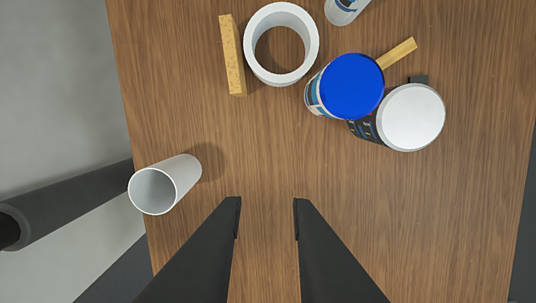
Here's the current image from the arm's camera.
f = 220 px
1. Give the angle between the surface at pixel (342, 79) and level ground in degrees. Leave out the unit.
0
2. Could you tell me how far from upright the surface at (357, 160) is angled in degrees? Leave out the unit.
90
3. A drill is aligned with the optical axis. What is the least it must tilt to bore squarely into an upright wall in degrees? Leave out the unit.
79
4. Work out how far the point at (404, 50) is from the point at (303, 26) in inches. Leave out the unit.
6.2
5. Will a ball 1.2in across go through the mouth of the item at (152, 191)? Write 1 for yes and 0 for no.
1
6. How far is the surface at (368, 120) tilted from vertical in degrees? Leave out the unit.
0
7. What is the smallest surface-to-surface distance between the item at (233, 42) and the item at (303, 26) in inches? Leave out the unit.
0.3
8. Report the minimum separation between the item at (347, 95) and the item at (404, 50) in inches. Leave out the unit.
1.6
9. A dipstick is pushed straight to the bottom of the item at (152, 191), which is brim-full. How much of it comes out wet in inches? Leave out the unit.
3.8
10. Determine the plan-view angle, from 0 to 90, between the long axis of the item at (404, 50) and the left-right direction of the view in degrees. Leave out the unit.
33
